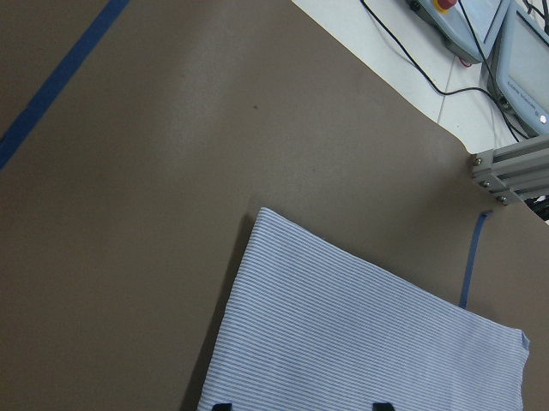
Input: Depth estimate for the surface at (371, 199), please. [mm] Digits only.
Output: 365
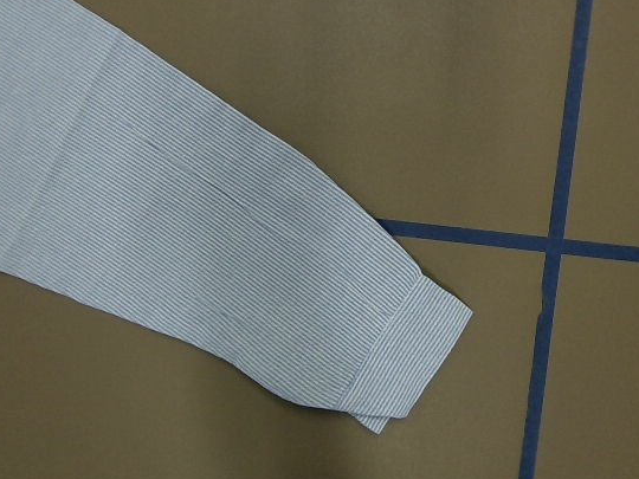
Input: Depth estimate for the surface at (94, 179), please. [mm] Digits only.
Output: 373
